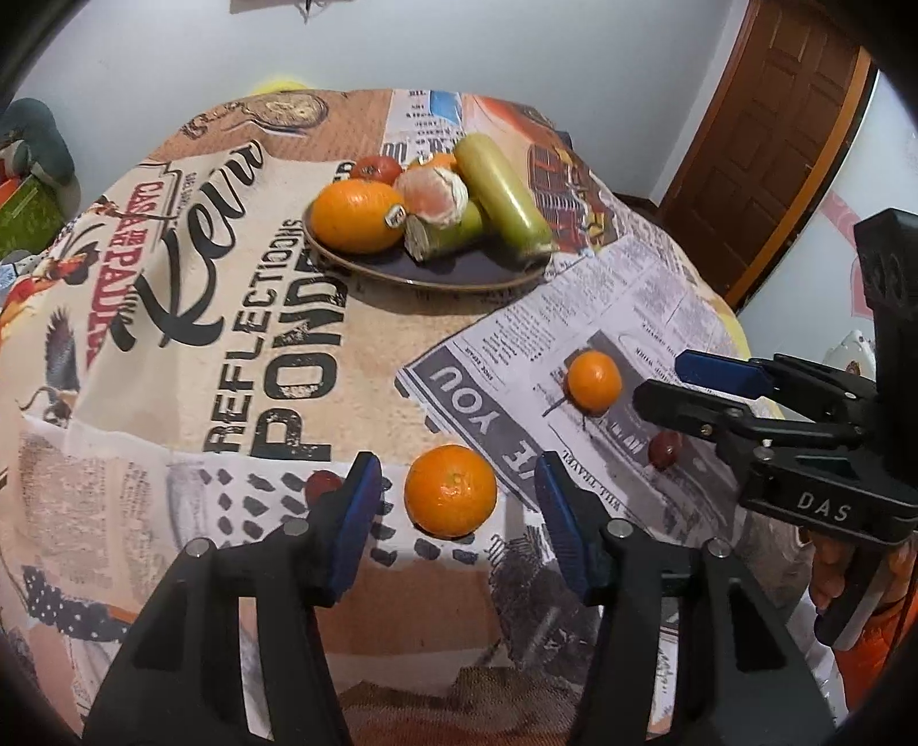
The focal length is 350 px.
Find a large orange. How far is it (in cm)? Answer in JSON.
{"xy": [451, 485], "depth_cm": 12.6}
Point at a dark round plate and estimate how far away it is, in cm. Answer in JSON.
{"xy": [482, 268], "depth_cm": 24.7}
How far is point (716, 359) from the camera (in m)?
0.149
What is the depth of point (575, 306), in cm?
24.8
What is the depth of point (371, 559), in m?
0.124
